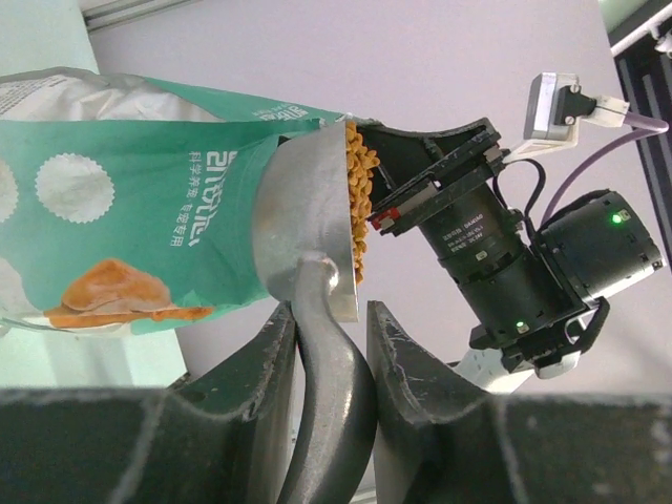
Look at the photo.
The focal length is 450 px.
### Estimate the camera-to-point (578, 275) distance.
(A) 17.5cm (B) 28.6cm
B

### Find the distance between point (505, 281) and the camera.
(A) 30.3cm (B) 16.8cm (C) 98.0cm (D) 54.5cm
A

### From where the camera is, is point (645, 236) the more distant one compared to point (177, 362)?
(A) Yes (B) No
B

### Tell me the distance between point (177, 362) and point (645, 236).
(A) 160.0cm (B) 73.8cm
B

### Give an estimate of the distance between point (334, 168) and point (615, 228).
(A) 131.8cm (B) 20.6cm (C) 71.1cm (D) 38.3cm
B

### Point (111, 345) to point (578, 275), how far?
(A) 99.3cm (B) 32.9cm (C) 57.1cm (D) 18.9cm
C

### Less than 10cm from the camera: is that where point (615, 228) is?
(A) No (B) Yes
A

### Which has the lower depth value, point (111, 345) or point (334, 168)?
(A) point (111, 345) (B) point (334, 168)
B

